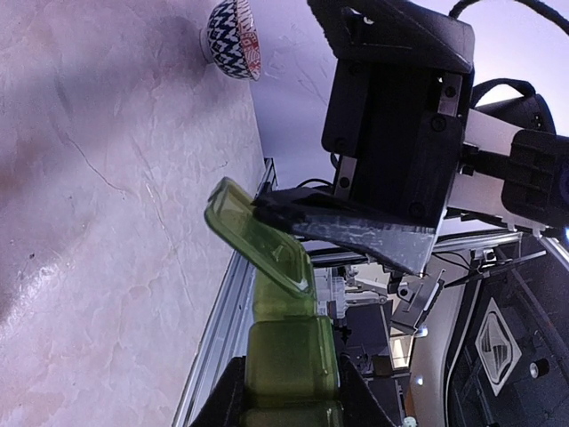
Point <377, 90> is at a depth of 14 centimetres.
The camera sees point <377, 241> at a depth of 11 centimetres.
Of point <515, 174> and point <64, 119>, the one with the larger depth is point <64, 119>.
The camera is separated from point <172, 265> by 23 centimetres.
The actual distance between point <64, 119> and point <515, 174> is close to 21 centimetres.
